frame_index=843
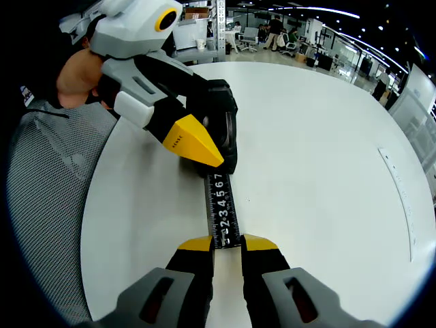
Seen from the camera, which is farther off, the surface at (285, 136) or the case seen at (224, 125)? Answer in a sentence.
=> Between the surface at (285, 136) and the case seen at (224, 125), the object deeper in the scene is the surface at (285, 136).
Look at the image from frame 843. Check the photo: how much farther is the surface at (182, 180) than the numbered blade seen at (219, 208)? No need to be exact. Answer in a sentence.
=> Taking the numbered blade seen at (219, 208) as the reference, the surface at (182, 180) is farther away by 0.03 metres.
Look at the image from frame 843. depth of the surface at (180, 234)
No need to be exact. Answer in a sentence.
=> The depth at the surface at (180, 234) is 0.13 metres.
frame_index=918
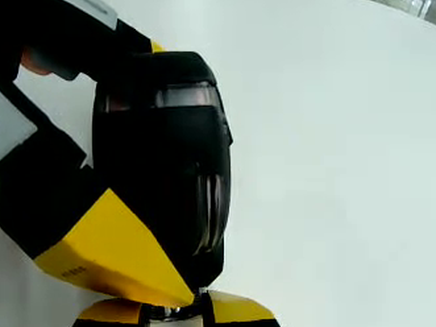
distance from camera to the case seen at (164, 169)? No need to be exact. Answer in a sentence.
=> Measured from the camera, the case seen at (164, 169) is 0.08 metres away.
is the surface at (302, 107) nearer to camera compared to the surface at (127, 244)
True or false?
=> False.
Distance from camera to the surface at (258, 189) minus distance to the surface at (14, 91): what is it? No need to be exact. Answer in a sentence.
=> Relative to the surface at (14, 91), the surface at (258, 189) is further back by 0.11 metres.
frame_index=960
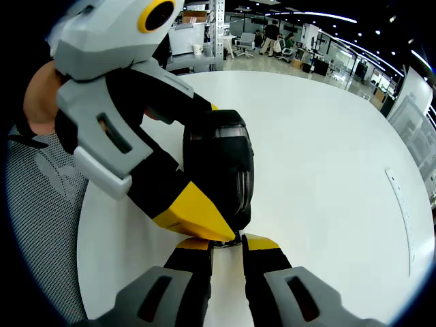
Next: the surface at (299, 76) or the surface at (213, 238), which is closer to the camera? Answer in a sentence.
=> Between the surface at (299, 76) and the surface at (213, 238), the one more in the foreground is the surface at (213, 238).
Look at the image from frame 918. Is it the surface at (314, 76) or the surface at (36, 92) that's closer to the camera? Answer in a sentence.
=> Between the surface at (314, 76) and the surface at (36, 92), the lens is nearest to the surface at (36, 92).
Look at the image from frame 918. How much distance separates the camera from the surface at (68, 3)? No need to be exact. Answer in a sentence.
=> The distance between the lens and the surface at (68, 3) is 0.09 metres.
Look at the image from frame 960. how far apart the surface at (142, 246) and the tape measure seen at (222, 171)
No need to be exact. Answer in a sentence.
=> Going straight from the surface at (142, 246) to the tape measure seen at (222, 171) covers 0.12 metres.
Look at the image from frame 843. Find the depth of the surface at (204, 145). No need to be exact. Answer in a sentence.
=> The range from the camera to the surface at (204, 145) is 0.11 metres.
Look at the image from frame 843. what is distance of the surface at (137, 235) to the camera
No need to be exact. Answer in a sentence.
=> By my estimate, the surface at (137, 235) is 0.12 metres from the camera.
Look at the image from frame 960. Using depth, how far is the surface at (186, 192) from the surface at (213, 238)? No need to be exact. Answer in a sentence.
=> In the real scene, the surface at (186, 192) and the surface at (213, 238) are separated by 0.04 metres, point to point.
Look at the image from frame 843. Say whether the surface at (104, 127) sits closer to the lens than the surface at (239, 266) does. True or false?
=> False.
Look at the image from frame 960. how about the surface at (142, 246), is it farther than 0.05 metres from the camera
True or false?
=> True.
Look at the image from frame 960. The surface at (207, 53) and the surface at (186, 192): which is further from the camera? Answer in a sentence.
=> As for the surface at (207, 53) and the surface at (186, 192), the farther away is the surface at (207, 53).
